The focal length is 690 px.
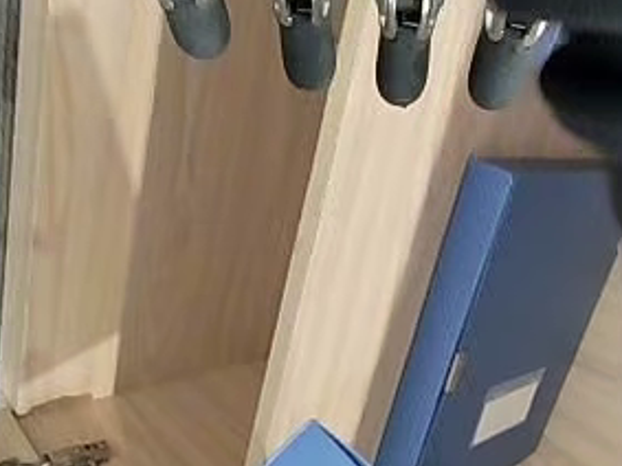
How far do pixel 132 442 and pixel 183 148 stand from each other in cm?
32.4

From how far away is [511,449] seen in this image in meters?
0.58

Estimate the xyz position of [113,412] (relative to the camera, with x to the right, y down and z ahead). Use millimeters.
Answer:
(-226, 206, 793)

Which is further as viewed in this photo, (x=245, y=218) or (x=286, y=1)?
(x=245, y=218)

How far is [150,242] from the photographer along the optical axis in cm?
76.5

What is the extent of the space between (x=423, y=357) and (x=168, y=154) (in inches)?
15.45

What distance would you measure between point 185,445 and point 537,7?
755 mm

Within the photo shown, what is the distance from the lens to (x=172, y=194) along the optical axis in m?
0.76

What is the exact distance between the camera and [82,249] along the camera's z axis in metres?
0.72

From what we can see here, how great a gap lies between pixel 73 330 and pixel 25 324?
0.164ft

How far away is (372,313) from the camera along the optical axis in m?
0.42

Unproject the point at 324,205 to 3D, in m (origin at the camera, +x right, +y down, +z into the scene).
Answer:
(0.007, -0.015, 0.369)

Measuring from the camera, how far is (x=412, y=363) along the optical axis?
468mm

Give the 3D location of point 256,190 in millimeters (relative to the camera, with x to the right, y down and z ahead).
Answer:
(-65, -51, 826)

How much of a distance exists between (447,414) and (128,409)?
1.494 ft

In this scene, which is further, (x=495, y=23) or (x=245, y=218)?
(x=245, y=218)

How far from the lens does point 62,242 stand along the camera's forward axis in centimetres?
70.7

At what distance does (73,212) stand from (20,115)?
10.3 cm

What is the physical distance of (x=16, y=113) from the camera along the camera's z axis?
2.259ft

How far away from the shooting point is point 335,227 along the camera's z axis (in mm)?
377
